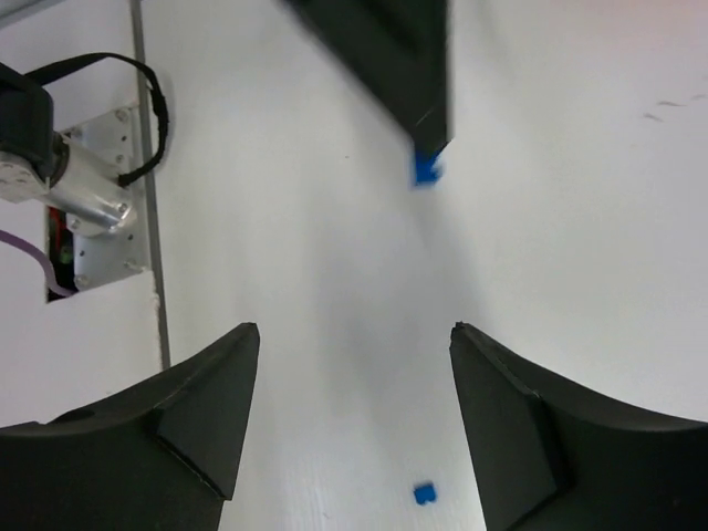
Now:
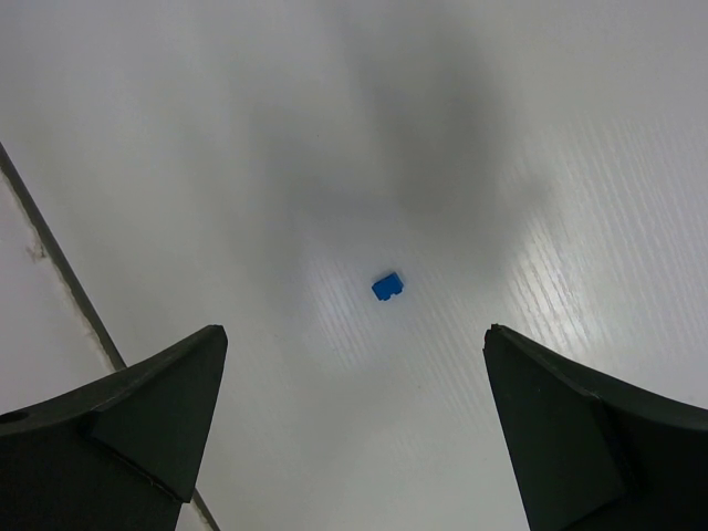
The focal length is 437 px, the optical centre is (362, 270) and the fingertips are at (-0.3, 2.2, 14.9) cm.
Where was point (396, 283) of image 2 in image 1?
[432, 492]
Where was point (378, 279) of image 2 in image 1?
[418, 486]
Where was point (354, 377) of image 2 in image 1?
out of view
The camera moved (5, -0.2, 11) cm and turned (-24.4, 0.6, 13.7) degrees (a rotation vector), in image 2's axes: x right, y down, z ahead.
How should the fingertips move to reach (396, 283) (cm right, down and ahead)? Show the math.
Match in image 1: (432, 492)
Lens distortion: small
Without the rotation = (432, 492) rotated by (24.4, -0.6, -13.7) degrees = (445, 271)
Shift in x = 445 - 396 = 49 px
Pixels from centre = 445 - 362 = 83 px
Depth = (focal length · move right - pixels from centre · move ahead) / shift = (437 · 5 - 83 · 11) / 49 = (2185 - 913) / 49 = 1272 / 49 = 26.0 cm
Right of the camera = (x - centre x) · depth / focal length = (396 - 362) · 26.0 / 437 = 2.0 cm
Down from the camera = (y - centre y) · depth / focal length = (283 - 270) · 26.0 / 437 = 0.8 cm
Offset = (right, down, depth) - fingertips = (2.0, 0.8, 26.0) - (-0.3, 2.2, 14.9) = (2.3, -1.4, 11.1) cm
Is that point where the fingertips would close? no
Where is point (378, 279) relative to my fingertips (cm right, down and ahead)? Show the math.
Match in image 1: (418, 486)
Lens distortion: small
Without the rotation = (418, 486) rotated by (24.4, -0.6, -13.7) degrees = (432, 270)
Shift in x = 432 - 378 = 54 px
Pixels from centre = 432 - 362 = 70 px
Depth = (focal length · move right - pixels from centre · move ahead) / shift = (437 · 5 - 70 · 11) / 54 = (2185 - 770) / 54 = 1415 / 54 = 26.2 cm
Right of the camera = (x - centre x) · depth / focal length = (378 - 362) · 26.2 / 437 = 1.0 cm
Down from the camera = (y - centre y) · depth / focal length = (279 - 270) · 26.2 / 437 = 0.5 cm
Offset = (right, down, depth) - fingertips = (1.0, 0.5, 26.2) - (-0.3, 2.2, 14.9) = (1.3, -1.7, 11.3) cm
Is that point where the fingertips would close? no
